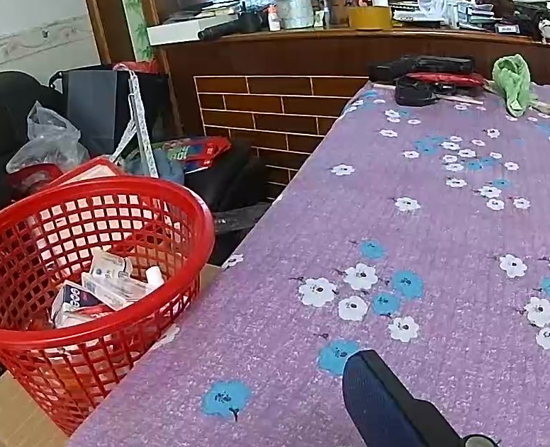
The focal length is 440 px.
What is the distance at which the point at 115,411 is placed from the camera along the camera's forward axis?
195 mm

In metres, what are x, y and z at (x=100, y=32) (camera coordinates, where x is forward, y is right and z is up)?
(1.315, -0.570, 0.672)

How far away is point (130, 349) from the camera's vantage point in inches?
9.67

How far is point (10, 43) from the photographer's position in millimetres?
1228

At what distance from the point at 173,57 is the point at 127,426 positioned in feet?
4.111

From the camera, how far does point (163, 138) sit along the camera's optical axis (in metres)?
1.324

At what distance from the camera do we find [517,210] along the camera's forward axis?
0.348 meters

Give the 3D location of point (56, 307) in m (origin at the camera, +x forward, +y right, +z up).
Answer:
(0.361, -0.199, -0.079)

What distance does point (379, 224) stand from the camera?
1.133ft

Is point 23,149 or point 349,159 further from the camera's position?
point 23,149

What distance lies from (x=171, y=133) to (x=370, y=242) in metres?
1.196

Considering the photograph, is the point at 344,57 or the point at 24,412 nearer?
the point at 24,412

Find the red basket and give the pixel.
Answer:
(79, 280)

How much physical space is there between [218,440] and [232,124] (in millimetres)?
1149

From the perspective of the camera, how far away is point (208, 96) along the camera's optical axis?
1.260m

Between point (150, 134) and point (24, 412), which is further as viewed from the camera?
point (150, 134)

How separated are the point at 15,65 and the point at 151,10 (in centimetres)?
53.9

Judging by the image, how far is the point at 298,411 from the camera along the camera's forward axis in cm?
19.6
